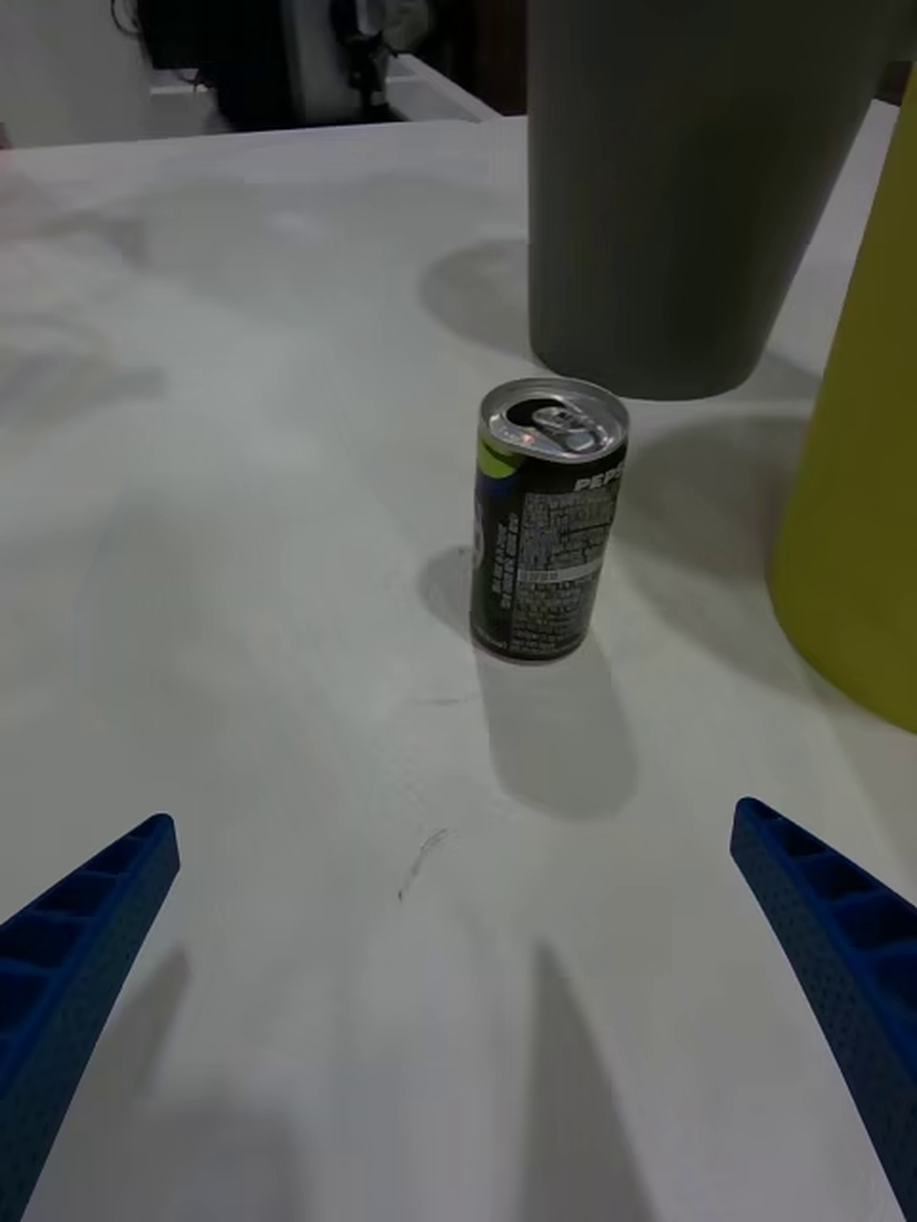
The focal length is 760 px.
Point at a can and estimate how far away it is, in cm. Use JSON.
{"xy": [549, 472], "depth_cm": 24.3}
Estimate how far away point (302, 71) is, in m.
2.010
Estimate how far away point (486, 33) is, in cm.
348.2
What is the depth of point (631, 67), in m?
0.341
